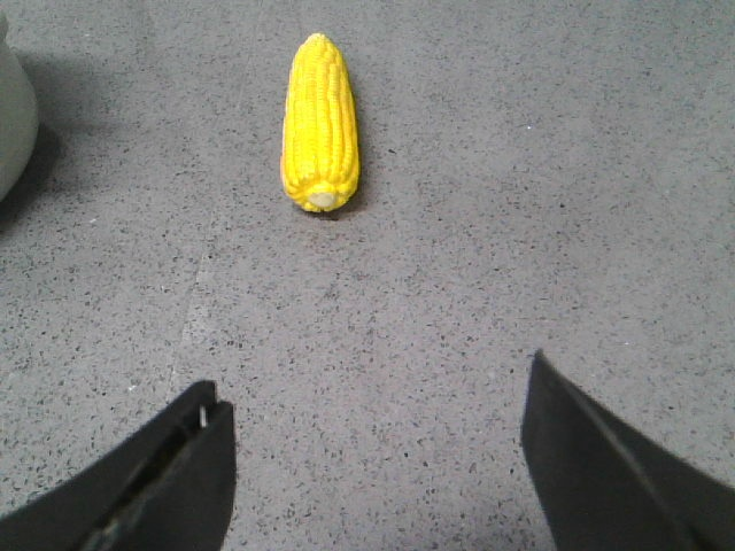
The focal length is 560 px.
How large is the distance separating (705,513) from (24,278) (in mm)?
386

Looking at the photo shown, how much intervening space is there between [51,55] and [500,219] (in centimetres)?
42.2

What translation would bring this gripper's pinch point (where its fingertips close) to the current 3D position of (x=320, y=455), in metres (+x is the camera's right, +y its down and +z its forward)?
(-0.025, 0.065, 0.169)

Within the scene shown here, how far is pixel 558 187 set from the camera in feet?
1.300

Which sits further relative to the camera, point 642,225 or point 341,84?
point 341,84

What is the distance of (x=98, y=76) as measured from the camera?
488 mm

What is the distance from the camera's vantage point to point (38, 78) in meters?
0.487

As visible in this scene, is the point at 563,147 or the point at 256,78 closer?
the point at 563,147

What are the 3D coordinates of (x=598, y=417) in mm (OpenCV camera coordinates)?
(38, 25, 91)

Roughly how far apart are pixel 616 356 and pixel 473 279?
0.294 feet

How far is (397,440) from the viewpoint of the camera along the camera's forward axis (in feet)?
0.950

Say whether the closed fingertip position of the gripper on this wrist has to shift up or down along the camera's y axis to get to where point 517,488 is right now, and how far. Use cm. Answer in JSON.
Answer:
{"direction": "down", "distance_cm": 7.7}

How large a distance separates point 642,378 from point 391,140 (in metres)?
0.237

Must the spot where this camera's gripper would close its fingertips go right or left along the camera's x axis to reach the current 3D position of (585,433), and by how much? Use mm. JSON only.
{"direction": "right", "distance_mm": 31}

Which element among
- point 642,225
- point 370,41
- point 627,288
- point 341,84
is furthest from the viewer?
point 370,41

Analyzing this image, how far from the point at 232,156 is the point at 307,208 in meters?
0.089

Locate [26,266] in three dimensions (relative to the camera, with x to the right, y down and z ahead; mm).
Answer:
(-214, 3, 363)

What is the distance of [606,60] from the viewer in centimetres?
48.7

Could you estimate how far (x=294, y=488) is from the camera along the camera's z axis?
0.906 ft

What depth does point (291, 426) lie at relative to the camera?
0.295m

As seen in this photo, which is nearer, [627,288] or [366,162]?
[627,288]

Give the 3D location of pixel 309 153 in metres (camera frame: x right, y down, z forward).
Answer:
(-0.034, -0.069, 0.358)

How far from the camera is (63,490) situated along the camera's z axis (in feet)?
0.249

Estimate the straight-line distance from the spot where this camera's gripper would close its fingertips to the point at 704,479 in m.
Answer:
0.059

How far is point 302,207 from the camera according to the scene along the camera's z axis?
0.376 metres

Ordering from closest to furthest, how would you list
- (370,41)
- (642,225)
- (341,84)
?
(642,225), (341,84), (370,41)

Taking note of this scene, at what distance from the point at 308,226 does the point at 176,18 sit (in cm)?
29.8
